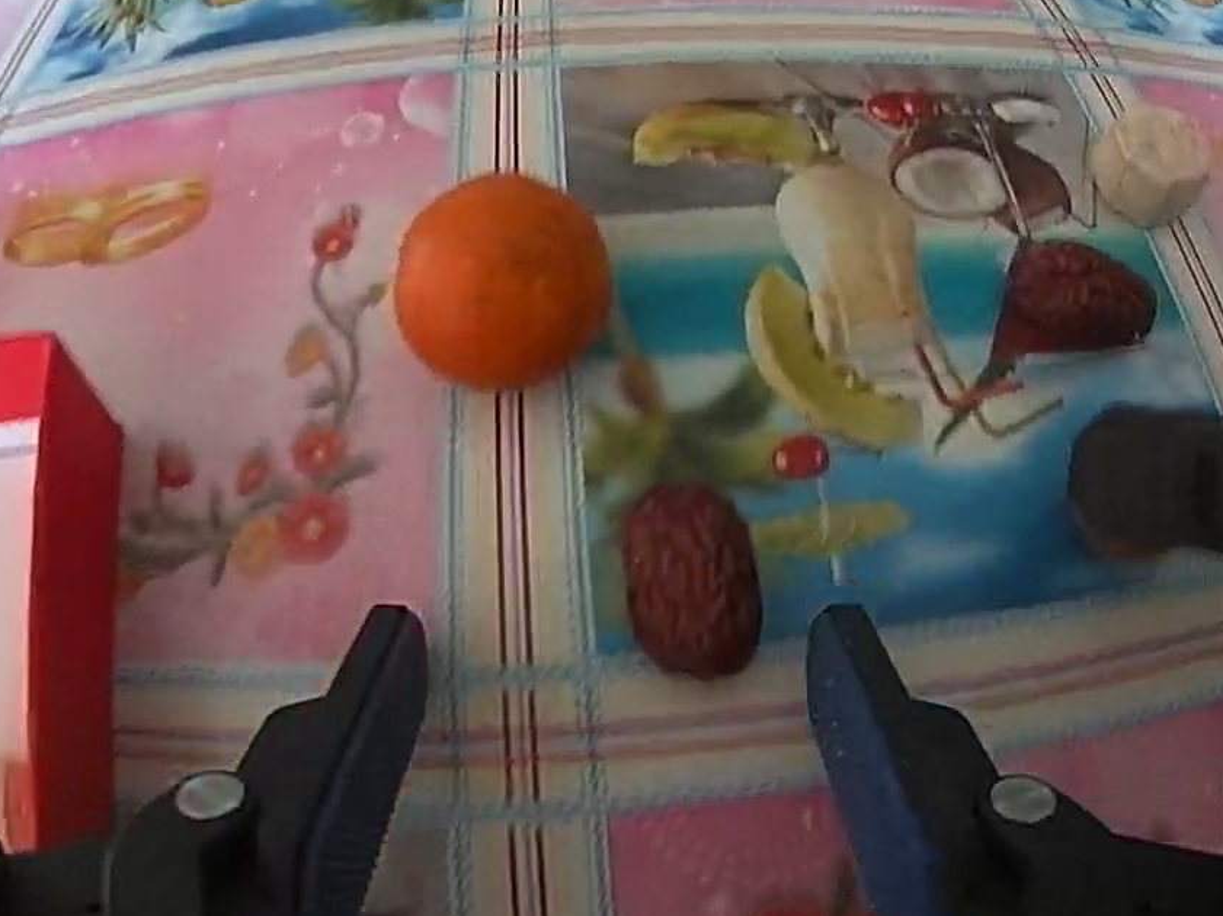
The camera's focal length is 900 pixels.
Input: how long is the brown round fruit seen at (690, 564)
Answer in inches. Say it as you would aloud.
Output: one inch
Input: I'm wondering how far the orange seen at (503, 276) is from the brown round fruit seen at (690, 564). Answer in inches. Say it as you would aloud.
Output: two inches
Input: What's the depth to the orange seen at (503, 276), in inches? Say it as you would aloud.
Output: five inches
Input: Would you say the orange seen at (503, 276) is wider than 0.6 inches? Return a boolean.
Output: true
